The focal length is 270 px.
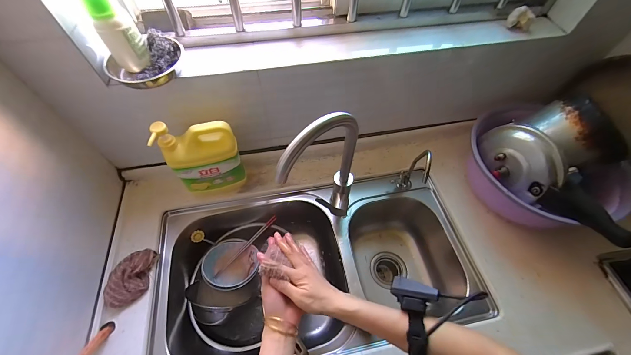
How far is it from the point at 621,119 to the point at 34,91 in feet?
4.15

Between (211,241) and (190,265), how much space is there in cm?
8.2

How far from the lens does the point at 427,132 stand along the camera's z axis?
0.79 meters

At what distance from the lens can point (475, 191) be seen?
69.0 cm

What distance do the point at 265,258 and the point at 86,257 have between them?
1.284ft

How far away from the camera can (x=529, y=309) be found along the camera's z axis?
22.47 inches

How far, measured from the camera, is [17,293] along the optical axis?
0.40 metres

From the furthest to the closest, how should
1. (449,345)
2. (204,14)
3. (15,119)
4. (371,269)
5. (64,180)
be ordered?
(371,269), (204,14), (64,180), (15,119), (449,345)

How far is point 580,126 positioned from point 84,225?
104.2cm

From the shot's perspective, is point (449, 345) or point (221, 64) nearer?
point (449, 345)

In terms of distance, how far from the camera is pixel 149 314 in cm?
55.4

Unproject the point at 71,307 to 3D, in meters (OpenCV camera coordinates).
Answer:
(-0.449, 0.239, 0.491)

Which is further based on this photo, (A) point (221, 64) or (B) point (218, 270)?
(B) point (218, 270)

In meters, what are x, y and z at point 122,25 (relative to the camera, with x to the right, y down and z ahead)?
(-0.322, -0.254, 0.445)

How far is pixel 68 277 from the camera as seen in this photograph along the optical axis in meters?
0.49

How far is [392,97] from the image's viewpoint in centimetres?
88.7

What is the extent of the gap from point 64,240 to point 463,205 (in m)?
0.88

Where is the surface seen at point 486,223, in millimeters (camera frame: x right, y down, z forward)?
(427, 115, 668)

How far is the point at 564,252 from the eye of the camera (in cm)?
62.7

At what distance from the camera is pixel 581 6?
1.877 feet

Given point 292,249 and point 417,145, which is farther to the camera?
point 417,145

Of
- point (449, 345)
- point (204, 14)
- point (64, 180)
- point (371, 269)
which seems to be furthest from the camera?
point (371, 269)

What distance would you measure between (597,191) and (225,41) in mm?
847
